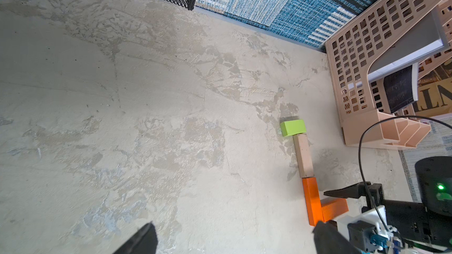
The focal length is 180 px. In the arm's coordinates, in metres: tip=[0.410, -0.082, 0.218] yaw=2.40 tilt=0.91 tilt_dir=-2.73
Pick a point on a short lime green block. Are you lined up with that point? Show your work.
Short lime green block: pixel (292, 127)
Going straight down, the gripper lands at: (179, 211)
Error right in the picture: about 0.217 m
Error up in the picture: about 0.155 m
Picture right, in the arm's axes = (cos(yaw), sin(yaw)) = (cos(2.40), sin(2.40)) = (-0.737, 0.675)
Picture up, in the arm's axes = (-sin(yaw), cos(yaw)) = (-0.675, -0.737)
Move = error right * picture right + error up * picture up = 0.217 * (-0.737, 0.675) + 0.155 * (-0.675, -0.737) = (-0.265, 0.032) m
Goal = tip + move = (0.410, -0.082) + (-0.265, 0.032) = (0.145, -0.050) m
Distance to move = sqrt((-0.265)^2 + 0.032^2) = 0.267 m
Lined up (within 0.02 m)? 0.267 >= 0.02, so no
